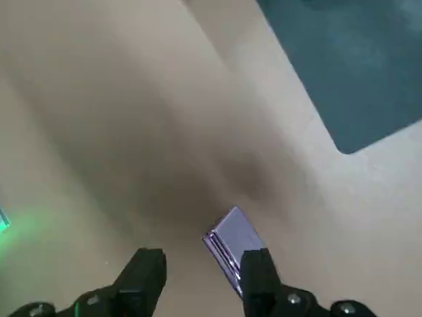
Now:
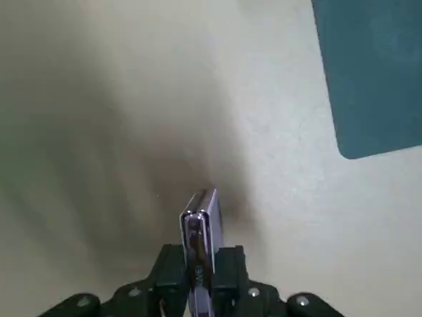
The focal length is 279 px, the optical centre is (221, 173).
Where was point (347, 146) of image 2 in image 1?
[343, 143]
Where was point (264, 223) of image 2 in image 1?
[294, 221]
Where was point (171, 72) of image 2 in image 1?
[194, 128]
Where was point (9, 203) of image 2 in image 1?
[116, 246]
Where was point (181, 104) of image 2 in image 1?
[207, 149]
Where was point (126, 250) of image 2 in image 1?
[199, 263]
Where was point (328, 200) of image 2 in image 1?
[341, 190]
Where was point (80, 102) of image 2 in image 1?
[141, 167]
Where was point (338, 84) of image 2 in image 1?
[320, 98]
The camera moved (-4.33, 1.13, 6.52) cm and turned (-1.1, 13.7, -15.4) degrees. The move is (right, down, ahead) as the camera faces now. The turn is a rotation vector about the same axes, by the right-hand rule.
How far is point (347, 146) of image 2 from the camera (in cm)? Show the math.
In image 1: (343, 143)
Lens distortion: small
Corrected for the turn = (343, 143) rotated by (1.1, -13.7, 15.4) degrees = (274, 163)
Parallax in x = 274 - 347 = -73 px
Pixels from centre = 274 - 221 = 53 px
Depth = (focal length * move right - pixels from centre * move ahead) / parallax = (279 * (-4.33) - 53 * 6.52) / (-73) = (-1208.07 - 345.56) / (-73) = -1553.63 / (-73) = 21.3 cm
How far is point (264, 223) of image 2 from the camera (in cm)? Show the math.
In image 1: (294, 221)
Lens distortion: small
Corrected for the turn = (294, 221) rotated by (1.1, -13.7, 15.4) degrees = (212, 223)
Parallax in x = 212 - 264 = -52 px
Pixels from centre = 212 - 221 = -9 px
Depth = (focal length * move right - pixels from centre * move ahead) / parallax = (279 * (-4.33) - (-9) * 6.52) / (-52) = (-1208.07 - (-58.68)) / (-52) = -1149.39 / (-52) = 22.1 cm
